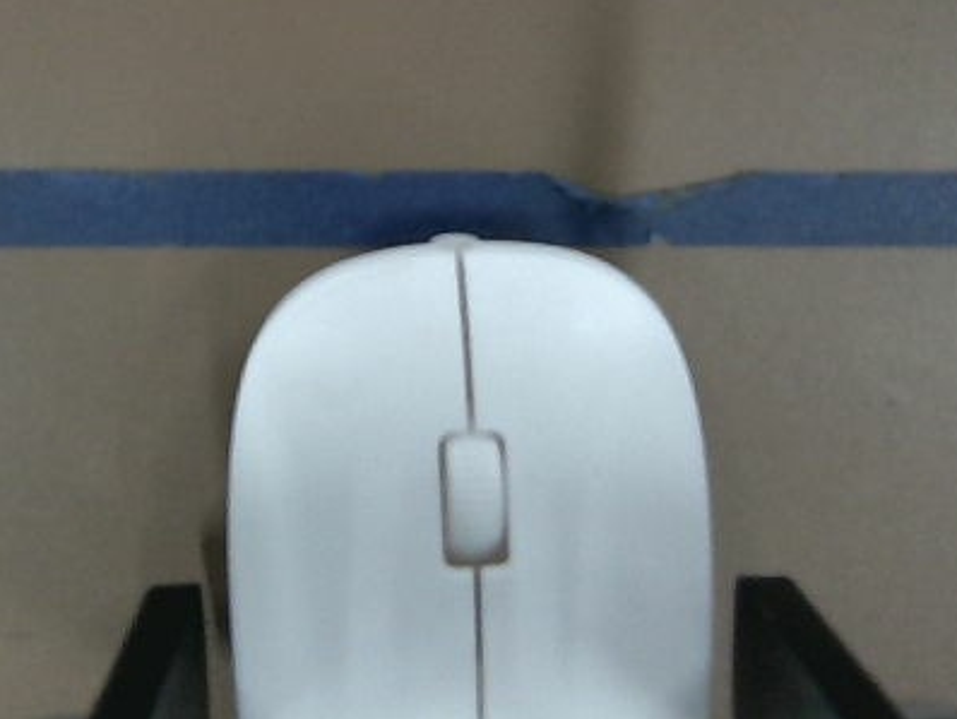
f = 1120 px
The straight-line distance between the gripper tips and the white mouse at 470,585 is 3.3 cm.
